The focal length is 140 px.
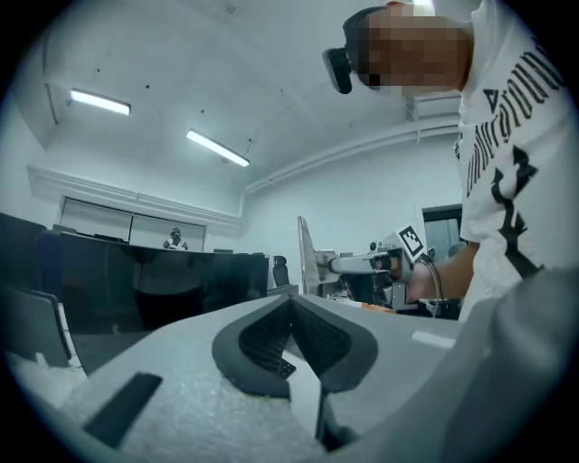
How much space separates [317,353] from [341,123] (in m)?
2.931

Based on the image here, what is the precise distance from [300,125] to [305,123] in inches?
3.56

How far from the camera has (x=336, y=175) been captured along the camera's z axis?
242.3 centimetres

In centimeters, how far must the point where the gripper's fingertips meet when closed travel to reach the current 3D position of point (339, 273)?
14.8

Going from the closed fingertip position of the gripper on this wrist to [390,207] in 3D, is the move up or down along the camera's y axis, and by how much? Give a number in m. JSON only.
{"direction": "up", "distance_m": 0.363}

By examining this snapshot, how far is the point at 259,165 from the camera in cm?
331.5

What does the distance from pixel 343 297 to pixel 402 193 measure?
1.733 meters

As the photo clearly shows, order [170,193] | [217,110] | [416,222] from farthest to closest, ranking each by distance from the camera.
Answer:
[170,193]
[217,110]
[416,222]

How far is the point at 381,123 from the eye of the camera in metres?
1.844

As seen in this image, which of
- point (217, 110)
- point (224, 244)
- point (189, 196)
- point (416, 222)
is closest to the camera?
point (416, 222)

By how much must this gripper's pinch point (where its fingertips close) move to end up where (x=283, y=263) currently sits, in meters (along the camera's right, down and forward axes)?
(-0.099, 0.509, 2.002)

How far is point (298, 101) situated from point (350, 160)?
1368mm

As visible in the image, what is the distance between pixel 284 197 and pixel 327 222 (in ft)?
4.195

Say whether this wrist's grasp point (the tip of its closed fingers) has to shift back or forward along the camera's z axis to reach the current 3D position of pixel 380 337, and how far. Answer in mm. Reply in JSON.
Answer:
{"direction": "back", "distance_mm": 63}

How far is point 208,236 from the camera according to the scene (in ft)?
10.878

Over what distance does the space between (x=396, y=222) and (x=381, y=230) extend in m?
0.257

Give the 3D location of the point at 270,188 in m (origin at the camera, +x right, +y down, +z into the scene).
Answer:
(-0.490, -1.054, 3.530)

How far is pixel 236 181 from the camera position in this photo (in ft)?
12.503

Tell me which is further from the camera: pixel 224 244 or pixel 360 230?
pixel 224 244

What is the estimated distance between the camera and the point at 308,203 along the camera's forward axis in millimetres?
2729

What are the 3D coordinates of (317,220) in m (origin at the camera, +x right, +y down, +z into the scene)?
(0.522, -0.149, 2.538)

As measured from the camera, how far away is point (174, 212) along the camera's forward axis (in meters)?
2.494

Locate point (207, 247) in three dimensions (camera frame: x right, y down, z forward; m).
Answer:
(-2.154, 0.509, 3.270)

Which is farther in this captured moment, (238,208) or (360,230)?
(238,208)

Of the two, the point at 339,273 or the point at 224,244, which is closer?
the point at 339,273

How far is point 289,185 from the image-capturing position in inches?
123.66

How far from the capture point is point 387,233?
68.86 inches
